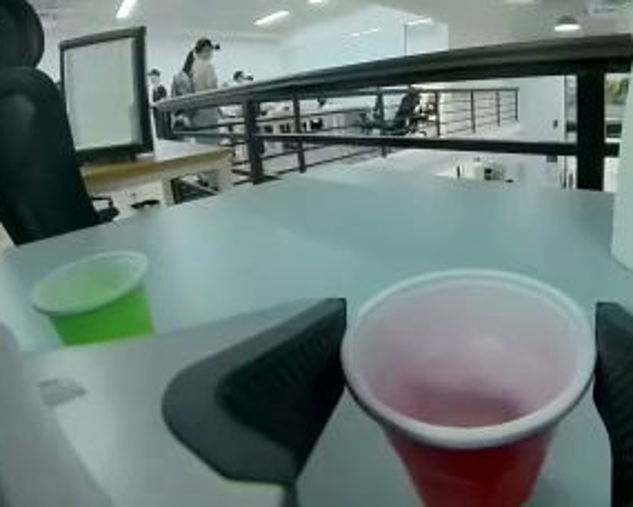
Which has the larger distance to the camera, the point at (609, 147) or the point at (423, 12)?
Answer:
the point at (423, 12)
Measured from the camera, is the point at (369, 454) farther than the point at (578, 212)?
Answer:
nope
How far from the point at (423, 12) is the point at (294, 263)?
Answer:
5119 mm
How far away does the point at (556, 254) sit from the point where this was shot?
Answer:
287 mm
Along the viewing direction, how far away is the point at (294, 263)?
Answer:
414 mm
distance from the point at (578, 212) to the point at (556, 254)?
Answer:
135 mm
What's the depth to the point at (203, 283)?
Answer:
405 mm
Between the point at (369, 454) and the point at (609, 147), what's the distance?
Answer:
688 mm
